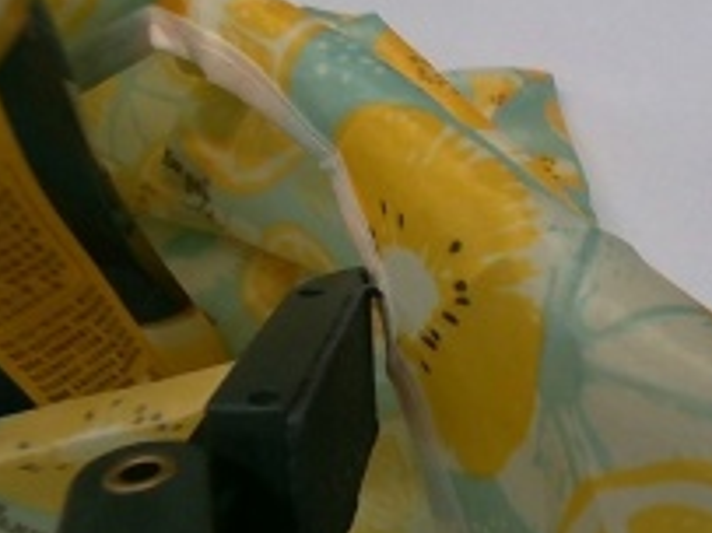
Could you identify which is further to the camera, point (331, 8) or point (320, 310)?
point (331, 8)

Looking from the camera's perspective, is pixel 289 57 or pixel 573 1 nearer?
pixel 289 57

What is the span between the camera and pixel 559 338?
0.071m

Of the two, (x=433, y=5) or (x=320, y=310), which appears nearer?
(x=320, y=310)

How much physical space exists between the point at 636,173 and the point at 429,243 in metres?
0.172

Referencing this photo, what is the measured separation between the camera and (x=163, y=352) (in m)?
0.165

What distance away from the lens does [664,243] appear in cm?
21.2

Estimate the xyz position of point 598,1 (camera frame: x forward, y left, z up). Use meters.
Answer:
(0.308, -0.101, 0.112)

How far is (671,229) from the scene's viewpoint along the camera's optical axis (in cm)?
21.5

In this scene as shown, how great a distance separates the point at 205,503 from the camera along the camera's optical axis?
6.3 cm

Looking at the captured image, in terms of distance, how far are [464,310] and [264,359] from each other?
2.1cm

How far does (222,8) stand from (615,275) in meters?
0.076

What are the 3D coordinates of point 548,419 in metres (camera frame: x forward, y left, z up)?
(0.074, -0.019, -0.015)

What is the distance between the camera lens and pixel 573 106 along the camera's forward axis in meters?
0.262

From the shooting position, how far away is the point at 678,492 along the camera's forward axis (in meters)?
0.065

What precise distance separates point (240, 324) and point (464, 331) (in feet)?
0.373

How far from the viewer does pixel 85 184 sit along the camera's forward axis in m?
0.139

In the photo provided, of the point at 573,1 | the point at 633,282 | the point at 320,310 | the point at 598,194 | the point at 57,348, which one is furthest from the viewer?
the point at 573,1

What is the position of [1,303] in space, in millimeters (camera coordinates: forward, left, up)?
(133, 55, -6)

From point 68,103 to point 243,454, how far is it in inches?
3.23

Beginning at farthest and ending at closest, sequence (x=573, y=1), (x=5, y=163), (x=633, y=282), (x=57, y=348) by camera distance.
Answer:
(x=573, y=1) → (x=57, y=348) → (x=5, y=163) → (x=633, y=282)

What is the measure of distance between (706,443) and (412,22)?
0.915 ft

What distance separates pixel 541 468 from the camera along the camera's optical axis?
0.248 feet
